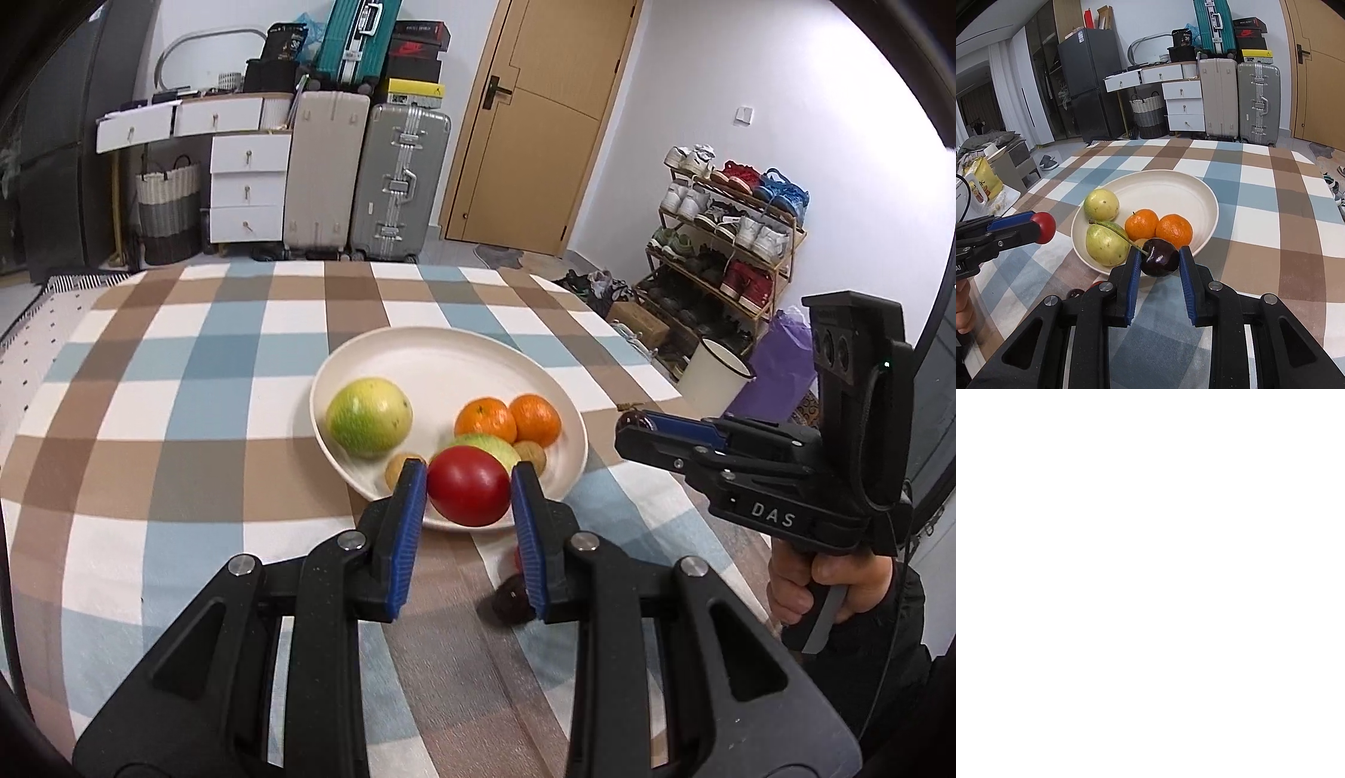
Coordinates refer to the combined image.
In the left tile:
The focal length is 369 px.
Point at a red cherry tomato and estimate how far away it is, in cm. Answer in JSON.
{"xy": [469, 485], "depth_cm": 12.5}
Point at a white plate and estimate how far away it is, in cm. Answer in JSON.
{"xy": [431, 358], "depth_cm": 33.7}
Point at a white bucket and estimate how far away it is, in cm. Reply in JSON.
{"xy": [715, 370], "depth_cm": 113.2}
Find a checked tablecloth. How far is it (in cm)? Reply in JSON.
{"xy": [180, 418], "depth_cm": 21.7}
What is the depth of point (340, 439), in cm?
21.8
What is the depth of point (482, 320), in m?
0.456
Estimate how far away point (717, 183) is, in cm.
120.6
